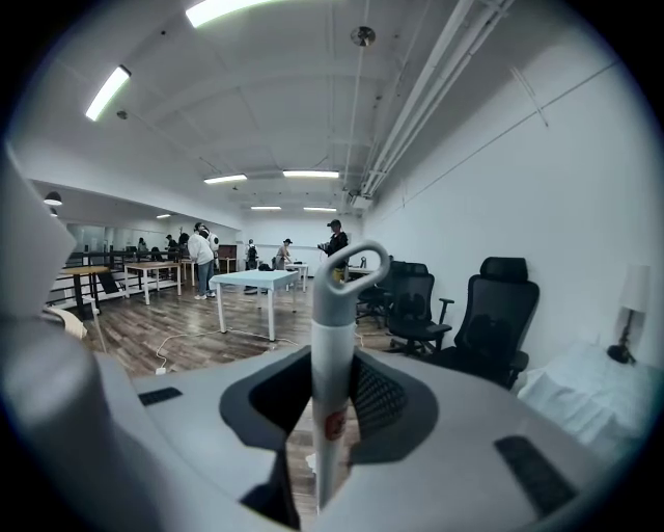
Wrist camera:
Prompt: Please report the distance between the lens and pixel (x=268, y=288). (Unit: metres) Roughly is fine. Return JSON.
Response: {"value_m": 1.65}

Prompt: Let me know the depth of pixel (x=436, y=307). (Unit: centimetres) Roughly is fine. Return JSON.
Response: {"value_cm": 170}

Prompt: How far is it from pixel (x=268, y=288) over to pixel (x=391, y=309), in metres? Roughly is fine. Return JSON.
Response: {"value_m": 1.42}

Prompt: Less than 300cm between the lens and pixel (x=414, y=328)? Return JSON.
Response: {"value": true}

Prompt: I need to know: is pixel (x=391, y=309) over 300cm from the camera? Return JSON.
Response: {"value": false}

